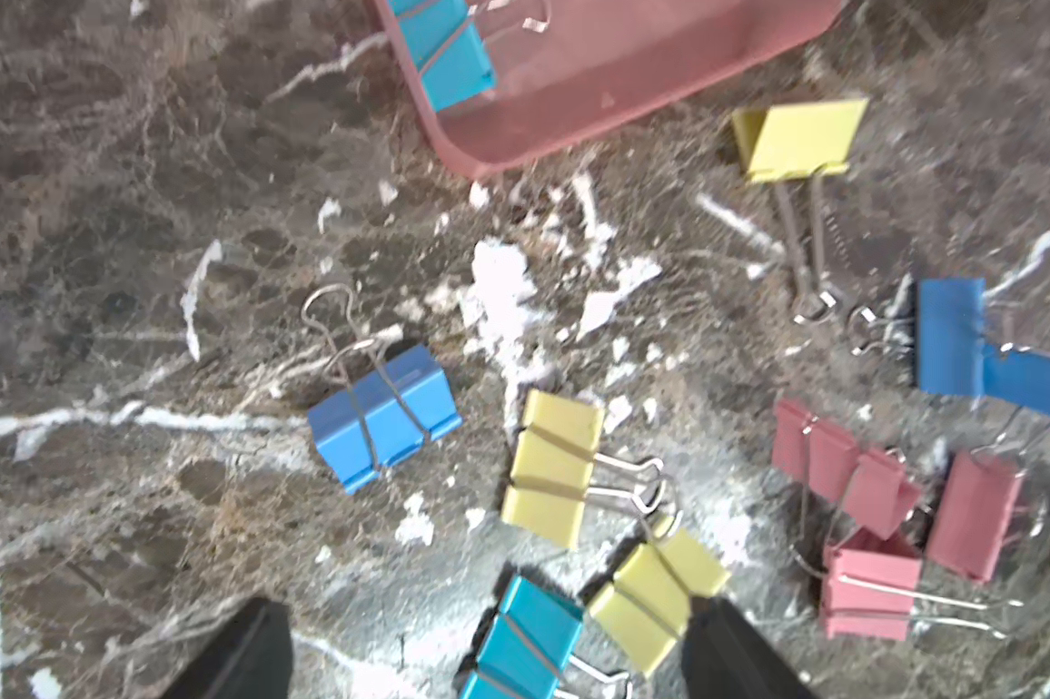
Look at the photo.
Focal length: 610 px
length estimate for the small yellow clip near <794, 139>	5.4 cm
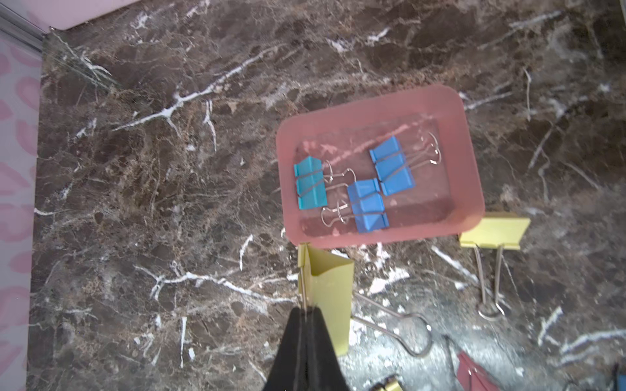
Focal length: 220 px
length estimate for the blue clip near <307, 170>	5.4 cm
